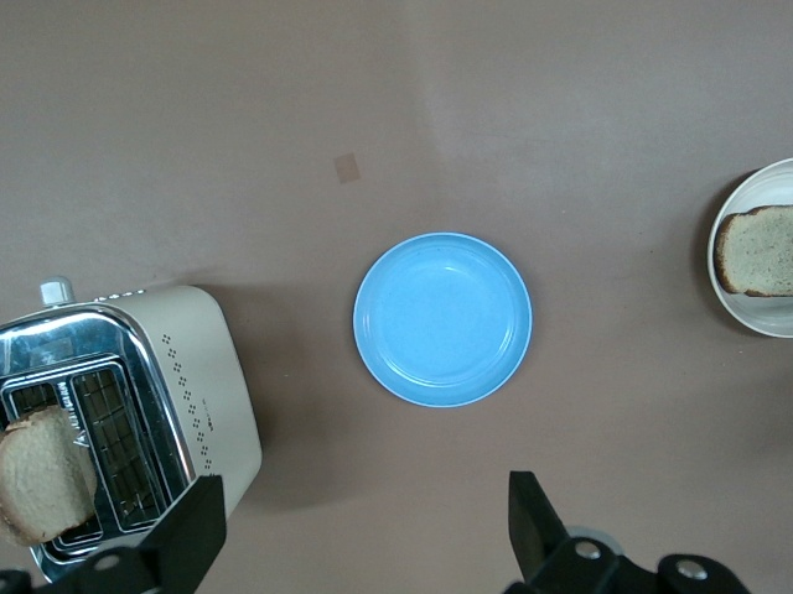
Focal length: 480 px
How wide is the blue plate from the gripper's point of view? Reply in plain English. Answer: About 0.199 meters across.
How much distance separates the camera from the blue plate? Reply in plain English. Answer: The blue plate sits about 0.548 meters away.
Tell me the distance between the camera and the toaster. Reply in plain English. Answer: I'd say 0.382 meters.
